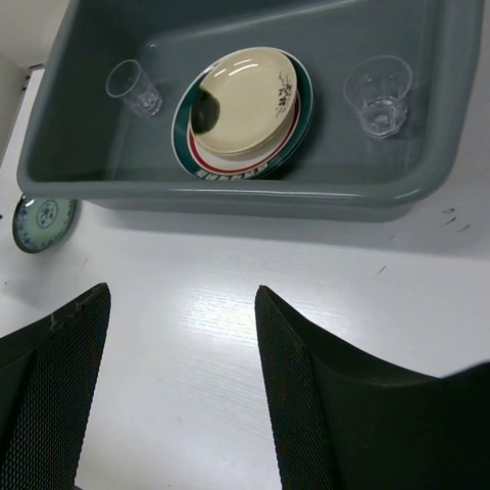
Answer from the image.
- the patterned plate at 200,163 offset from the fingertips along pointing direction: 35.1 centimetres
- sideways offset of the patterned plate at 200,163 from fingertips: right 0.8 centimetres
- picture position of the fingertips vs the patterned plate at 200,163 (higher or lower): lower
